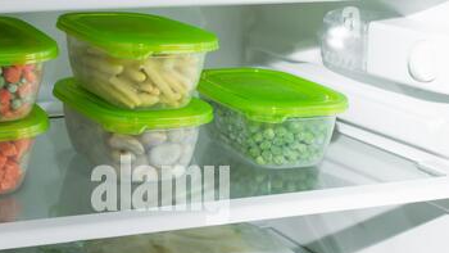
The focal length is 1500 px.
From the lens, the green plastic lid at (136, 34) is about 1.4 m away.
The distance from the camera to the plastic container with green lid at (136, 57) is 1.3 m.
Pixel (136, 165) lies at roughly 1.3 m from the camera.
